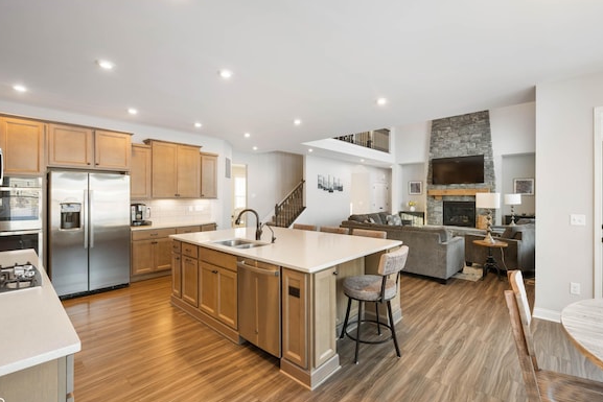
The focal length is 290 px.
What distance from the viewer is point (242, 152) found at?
8535 millimetres

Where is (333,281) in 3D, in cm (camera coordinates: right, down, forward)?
(28, 67, 241)

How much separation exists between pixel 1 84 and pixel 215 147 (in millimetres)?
3421

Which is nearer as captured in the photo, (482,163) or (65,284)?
(65,284)

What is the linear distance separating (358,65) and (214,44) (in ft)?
4.47

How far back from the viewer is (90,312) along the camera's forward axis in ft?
11.8

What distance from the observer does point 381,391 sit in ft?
7.03

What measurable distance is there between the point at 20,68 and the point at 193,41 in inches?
79.0

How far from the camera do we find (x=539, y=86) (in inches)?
126

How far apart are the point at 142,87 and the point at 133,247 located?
263 centimetres

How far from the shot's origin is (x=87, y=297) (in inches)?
164

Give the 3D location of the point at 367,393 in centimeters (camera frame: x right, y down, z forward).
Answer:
(49, 141, 212)

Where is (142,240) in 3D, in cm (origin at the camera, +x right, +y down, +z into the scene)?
(-263, 65, 484)

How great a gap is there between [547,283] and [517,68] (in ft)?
8.02

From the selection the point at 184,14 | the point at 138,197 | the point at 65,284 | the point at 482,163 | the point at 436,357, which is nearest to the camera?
the point at 184,14

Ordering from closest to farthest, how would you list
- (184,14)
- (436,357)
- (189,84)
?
(184,14) < (436,357) < (189,84)

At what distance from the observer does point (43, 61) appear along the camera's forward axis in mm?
2764

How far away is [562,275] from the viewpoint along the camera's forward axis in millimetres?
3185

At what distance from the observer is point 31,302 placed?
141 cm

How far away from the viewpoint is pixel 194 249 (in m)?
3.34

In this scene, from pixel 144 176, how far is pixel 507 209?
9.76 meters

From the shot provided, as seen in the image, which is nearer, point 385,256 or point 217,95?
point 385,256

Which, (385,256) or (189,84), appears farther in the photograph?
(189,84)
